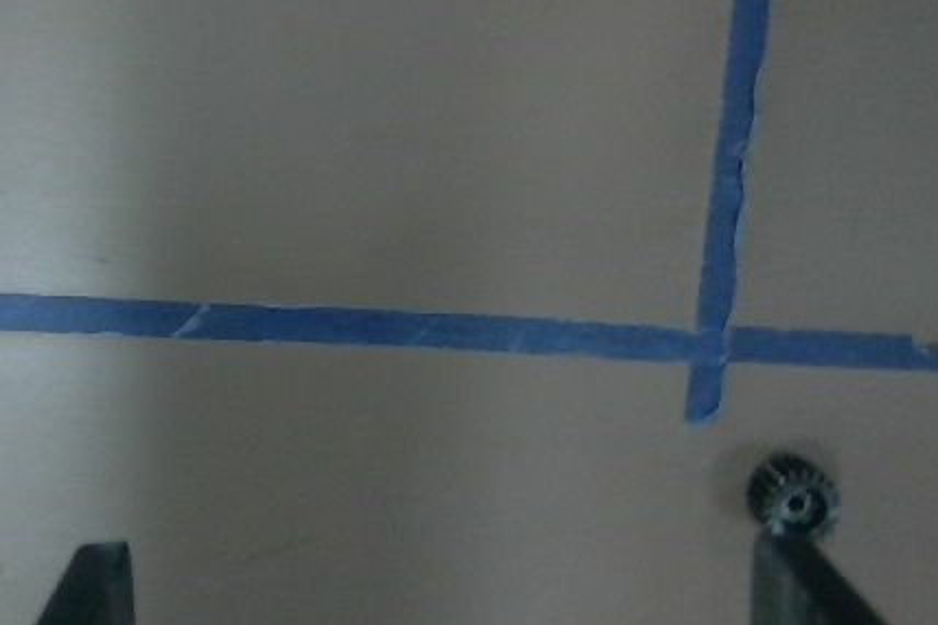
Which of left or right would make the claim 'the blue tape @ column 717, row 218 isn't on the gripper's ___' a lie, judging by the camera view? right
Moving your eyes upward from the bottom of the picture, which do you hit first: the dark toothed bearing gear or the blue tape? the dark toothed bearing gear
